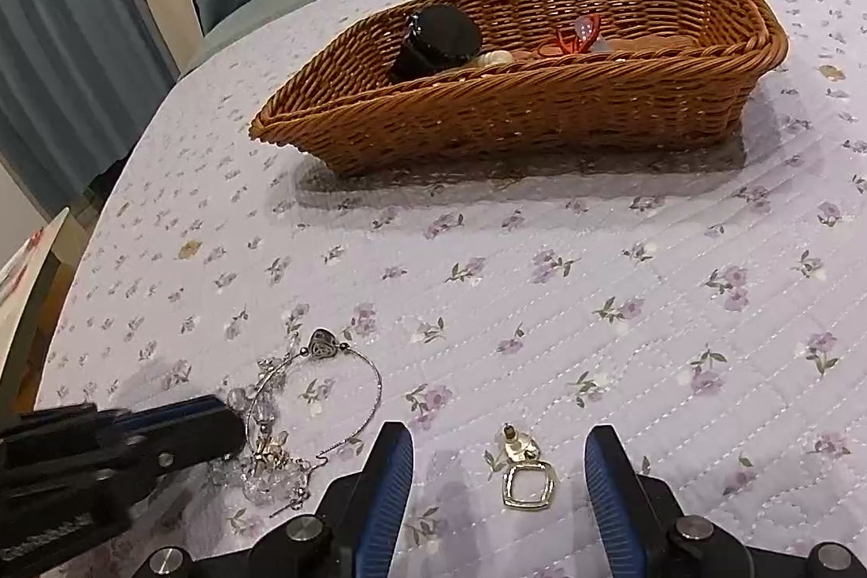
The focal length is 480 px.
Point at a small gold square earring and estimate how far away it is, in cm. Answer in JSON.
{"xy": [528, 484], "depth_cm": 13.3}
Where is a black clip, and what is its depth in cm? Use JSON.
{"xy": [439, 40], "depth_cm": 24.3}
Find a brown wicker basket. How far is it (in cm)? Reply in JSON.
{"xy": [517, 96], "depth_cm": 19.5}
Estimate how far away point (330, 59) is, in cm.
29.9
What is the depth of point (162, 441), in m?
0.135
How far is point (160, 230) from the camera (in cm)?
31.2
